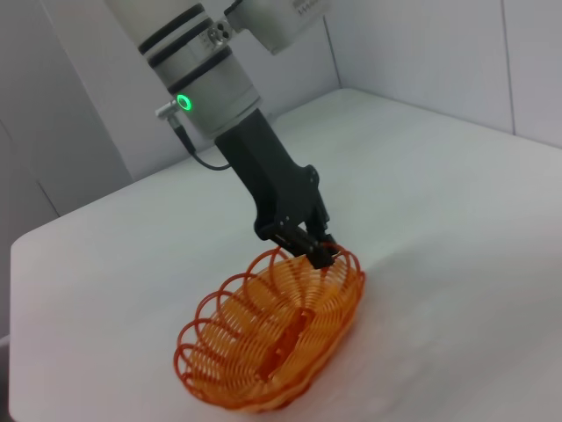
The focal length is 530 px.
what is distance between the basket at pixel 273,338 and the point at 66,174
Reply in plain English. 30.0 in
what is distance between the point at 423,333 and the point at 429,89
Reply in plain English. 16.7 in
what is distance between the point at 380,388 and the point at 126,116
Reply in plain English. 25.5 in
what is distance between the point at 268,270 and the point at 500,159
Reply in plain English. 12.1 in
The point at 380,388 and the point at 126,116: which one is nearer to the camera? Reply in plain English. The point at 380,388, it seems.
